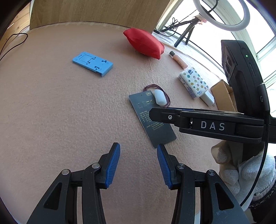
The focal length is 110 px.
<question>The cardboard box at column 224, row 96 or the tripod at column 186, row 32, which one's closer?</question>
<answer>The cardboard box.</answer>
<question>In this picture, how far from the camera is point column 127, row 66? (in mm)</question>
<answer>Roughly 195 millimeters.</answer>
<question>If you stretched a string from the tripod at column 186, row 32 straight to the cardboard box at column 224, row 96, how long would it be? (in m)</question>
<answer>Roughly 0.303 meters.</answer>
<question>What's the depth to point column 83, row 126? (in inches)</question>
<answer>Roughly 5.0 inches.</answer>
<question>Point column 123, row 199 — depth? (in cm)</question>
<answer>Roughly 10.9 centimeters.</answer>
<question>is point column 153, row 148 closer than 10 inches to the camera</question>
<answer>Yes.</answer>
